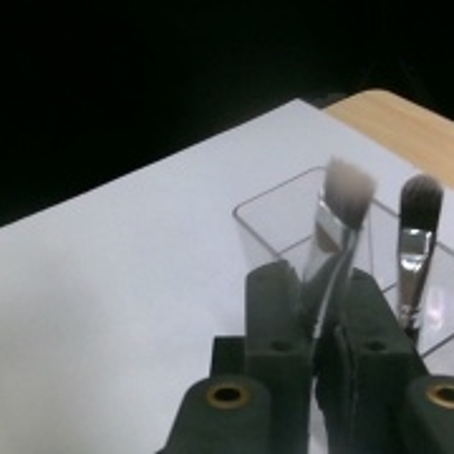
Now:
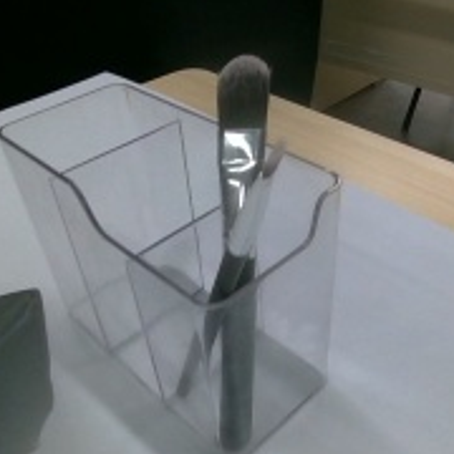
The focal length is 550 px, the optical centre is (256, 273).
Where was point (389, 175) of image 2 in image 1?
out of view
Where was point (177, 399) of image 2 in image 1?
hidden
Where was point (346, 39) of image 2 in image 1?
out of view
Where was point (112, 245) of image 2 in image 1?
hidden
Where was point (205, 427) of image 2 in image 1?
hidden
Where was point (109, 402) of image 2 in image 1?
hidden
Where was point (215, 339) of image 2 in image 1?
hidden
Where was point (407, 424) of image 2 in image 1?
out of view
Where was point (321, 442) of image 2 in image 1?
out of view
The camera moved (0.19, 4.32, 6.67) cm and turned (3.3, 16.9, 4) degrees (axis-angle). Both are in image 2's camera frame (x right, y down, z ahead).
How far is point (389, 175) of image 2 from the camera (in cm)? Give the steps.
Same point in image 1: out of view, so can't triangulate
Depth by eye ≈ 40.1 cm
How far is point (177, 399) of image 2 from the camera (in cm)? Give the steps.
Same point in image 1: hidden, so can't triangulate
Depth by eye ≈ 21.0 cm
